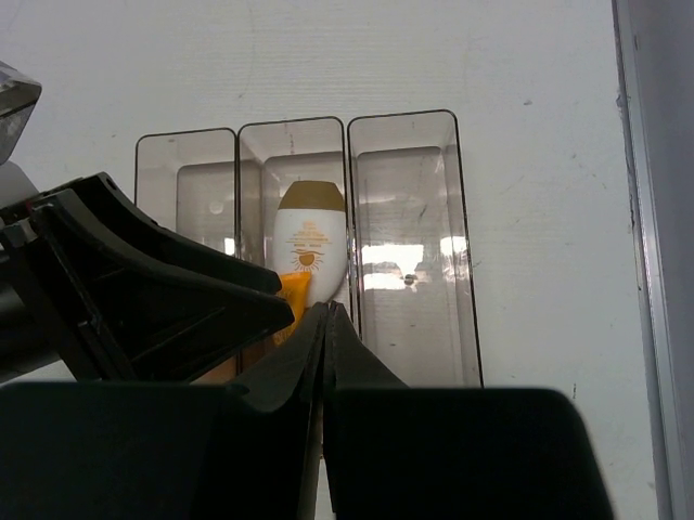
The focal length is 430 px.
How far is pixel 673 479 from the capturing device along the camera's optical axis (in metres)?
0.307

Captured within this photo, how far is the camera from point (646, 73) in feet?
1.166

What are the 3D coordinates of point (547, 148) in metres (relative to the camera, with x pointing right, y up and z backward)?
(0.165, 0.097, -0.348)

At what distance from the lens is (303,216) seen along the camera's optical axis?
332mm

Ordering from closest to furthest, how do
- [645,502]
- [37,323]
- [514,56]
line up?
[37,323]
[645,502]
[514,56]

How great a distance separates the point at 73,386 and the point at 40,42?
20.38 inches

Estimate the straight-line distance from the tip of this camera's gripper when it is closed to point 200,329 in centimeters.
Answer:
8.8

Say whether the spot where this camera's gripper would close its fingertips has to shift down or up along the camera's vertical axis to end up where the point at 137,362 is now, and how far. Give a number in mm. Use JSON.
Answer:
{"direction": "down", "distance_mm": 28}

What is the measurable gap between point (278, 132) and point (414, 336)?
0.191 meters

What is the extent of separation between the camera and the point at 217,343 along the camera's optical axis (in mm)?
212

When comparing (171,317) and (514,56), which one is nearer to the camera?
(171,317)

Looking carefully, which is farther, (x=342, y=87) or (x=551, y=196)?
(x=342, y=87)

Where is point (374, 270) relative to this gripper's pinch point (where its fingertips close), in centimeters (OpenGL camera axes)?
(2.9, 1.3, -19.8)

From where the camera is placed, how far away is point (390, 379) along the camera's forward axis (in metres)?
0.084

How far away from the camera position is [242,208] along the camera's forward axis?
31.9 centimetres

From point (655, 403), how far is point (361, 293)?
0.236 meters

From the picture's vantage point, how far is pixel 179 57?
1.286ft

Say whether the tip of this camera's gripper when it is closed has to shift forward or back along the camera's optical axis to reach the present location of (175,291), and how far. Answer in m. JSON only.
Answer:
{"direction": "forward", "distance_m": 0.047}

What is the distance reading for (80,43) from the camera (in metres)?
0.404

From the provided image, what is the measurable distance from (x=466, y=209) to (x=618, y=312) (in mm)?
141

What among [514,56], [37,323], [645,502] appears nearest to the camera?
[37,323]

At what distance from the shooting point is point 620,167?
34.0cm

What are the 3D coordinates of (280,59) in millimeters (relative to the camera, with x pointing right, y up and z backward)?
(-61, 188, -382)

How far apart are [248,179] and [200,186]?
5.8 centimetres

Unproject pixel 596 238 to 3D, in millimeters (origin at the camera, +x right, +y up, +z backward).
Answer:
(198, 22, -334)

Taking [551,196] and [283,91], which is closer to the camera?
[551,196]

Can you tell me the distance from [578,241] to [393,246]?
0.483ft
